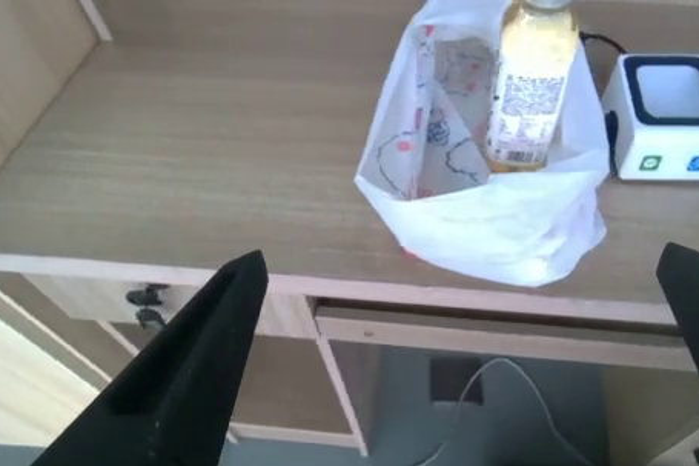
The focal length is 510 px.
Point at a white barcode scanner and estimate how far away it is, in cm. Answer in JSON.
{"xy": [664, 97], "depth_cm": 45.0}
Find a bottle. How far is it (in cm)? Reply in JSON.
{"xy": [541, 40], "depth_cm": 37.0}
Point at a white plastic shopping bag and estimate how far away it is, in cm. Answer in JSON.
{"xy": [503, 228], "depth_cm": 35.3}
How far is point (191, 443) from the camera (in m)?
0.089
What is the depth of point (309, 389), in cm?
95.8
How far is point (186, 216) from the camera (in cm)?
44.9
